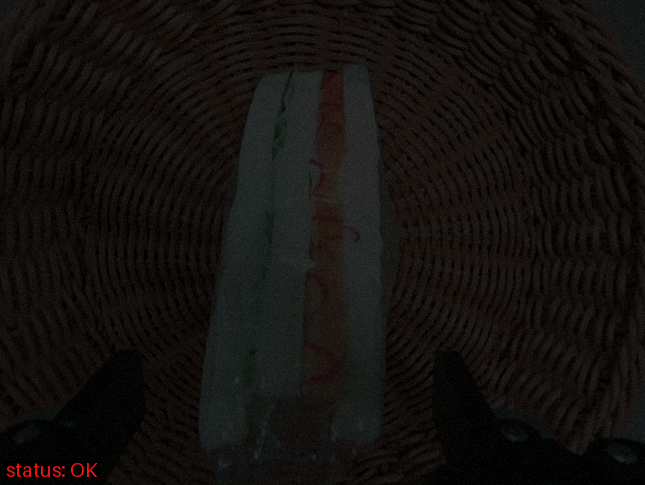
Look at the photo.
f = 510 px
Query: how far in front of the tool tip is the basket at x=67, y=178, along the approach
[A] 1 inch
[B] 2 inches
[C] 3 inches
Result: C
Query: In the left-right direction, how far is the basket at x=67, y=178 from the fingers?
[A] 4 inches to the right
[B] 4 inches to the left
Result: B
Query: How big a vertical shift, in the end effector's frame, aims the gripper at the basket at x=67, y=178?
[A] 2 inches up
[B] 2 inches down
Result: A
